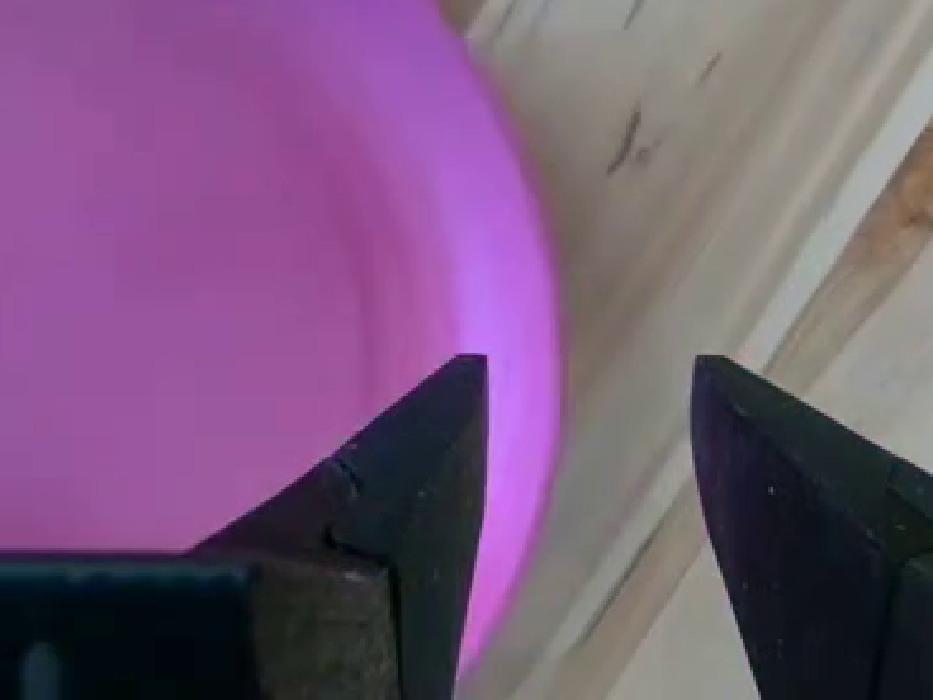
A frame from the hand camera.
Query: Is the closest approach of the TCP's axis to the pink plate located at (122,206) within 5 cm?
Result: nope
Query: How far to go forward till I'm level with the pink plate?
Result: The fingertips would draw level with the pink plate after a forward move of 4.3 cm.
